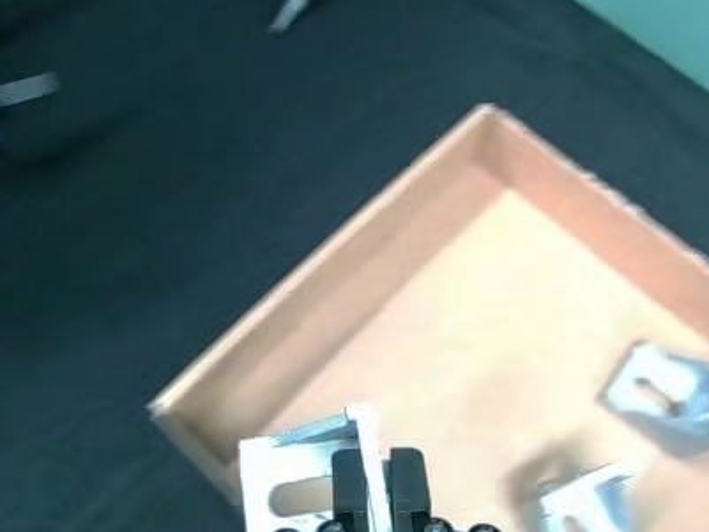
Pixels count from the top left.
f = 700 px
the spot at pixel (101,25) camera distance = 0.38 m
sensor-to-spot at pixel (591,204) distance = 0.32 m
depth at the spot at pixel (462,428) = 0.30 m
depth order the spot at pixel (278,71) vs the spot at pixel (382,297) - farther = the spot at pixel (278,71)
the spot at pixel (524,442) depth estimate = 0.30 m
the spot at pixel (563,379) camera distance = 0.31 m
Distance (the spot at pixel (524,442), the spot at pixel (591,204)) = 0.11 m
